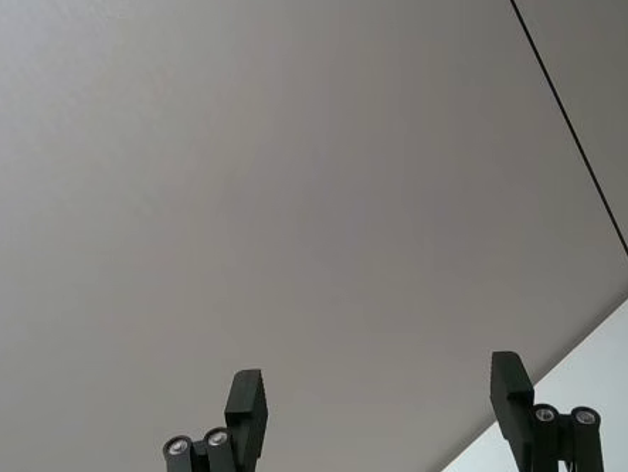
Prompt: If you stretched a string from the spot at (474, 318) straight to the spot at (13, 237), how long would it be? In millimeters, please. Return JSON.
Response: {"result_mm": 369}

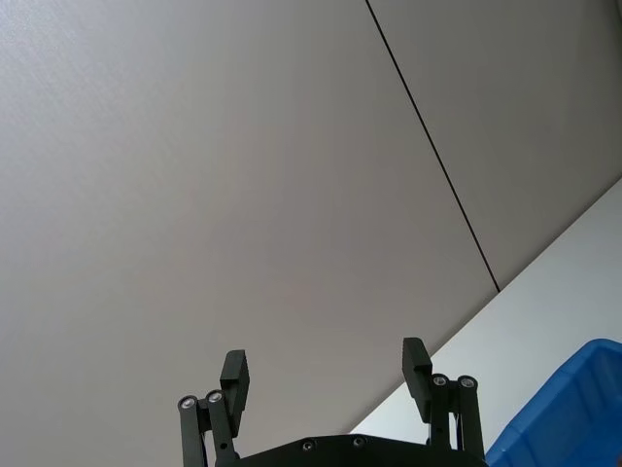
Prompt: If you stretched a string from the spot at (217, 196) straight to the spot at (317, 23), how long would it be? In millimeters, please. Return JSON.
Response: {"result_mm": 234}

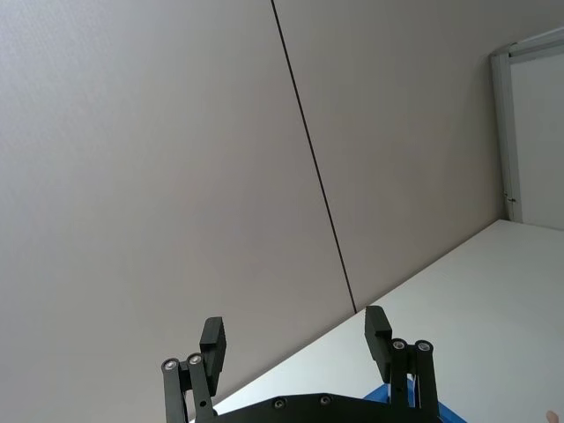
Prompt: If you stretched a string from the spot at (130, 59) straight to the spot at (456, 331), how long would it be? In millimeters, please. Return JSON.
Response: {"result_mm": 571}

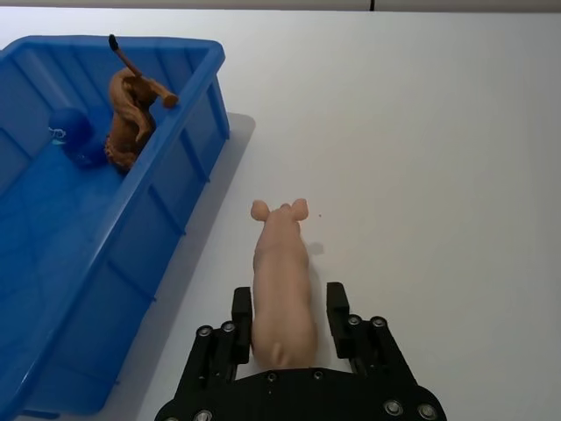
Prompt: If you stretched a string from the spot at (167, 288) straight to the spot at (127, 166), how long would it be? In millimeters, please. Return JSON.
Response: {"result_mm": 91}

